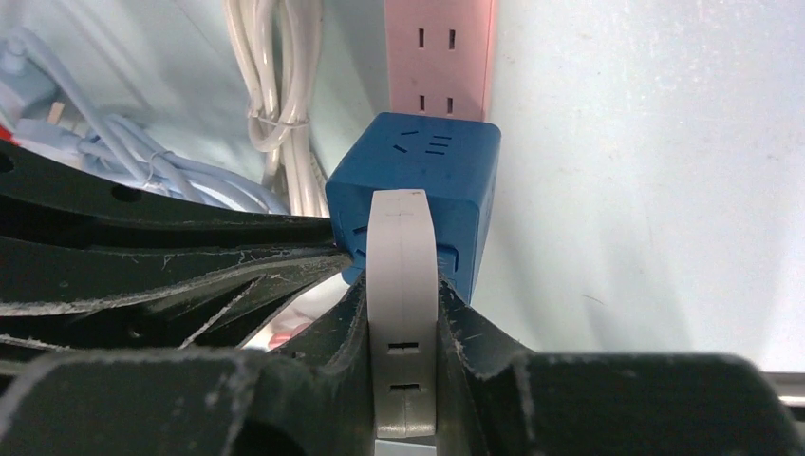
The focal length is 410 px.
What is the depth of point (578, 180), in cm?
21.7
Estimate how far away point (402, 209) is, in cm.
11.9
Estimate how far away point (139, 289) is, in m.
0.123
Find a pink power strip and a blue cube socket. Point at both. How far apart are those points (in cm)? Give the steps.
Pink power strip: pixel (439, 30), depth ≈ 16.2 cm
Blue cube socket: pixel (431, 154), depth ≈ 16.3 cm
Gap in the image plane ≈ 4.9 cm
Depth gap = 16.3 - 16.2 = 0.1 cm
Straight-line distance = √(gap in the image plane² + depth gap²) = √(4.9² + 0.1²) = 4.9 cm
